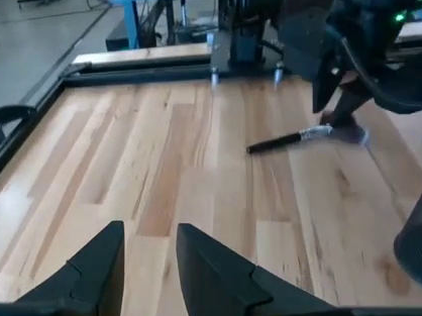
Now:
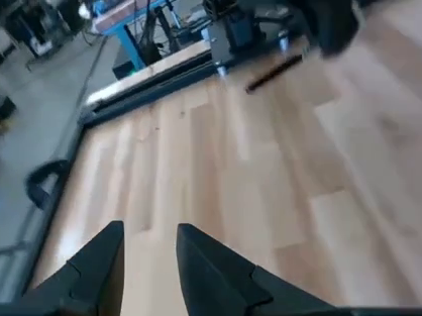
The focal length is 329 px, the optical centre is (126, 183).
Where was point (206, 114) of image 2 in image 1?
[187, 113]
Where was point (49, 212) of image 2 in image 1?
[1, 156]
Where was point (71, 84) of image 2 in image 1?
[59, 39]
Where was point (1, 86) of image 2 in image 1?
out of view
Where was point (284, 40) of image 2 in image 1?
[279, 72]
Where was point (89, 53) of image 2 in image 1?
[88, 15]
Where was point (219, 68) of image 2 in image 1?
[213, 74]
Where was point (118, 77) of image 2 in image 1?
[109, 49]
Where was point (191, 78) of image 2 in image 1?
[184, 74]
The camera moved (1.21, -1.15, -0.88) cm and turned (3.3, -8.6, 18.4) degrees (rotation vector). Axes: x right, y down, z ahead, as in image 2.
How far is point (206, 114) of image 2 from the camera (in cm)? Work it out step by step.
Same point in image 1: (187, 113)
Lens distortion: small
Without the rotation = (187, 113) rotated by (-3.3, 8.6, -18.4) degrees = (215, 106)
Parallax in x = 215 - 206 = 9 px, too small to triangulate
Estimated depth: about 53.4 cm
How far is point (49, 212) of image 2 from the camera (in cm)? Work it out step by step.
Same point in image 1: (1, 156)
Lens distortion: small
Without the rotation = (1, 156) rotated by (-3.3, 8.6, -18.4) degrees = (55, 207)
Parallax in x = 55 - 49 = 6 px, too small to triangulate
Estimated depth: about 55.3 cm
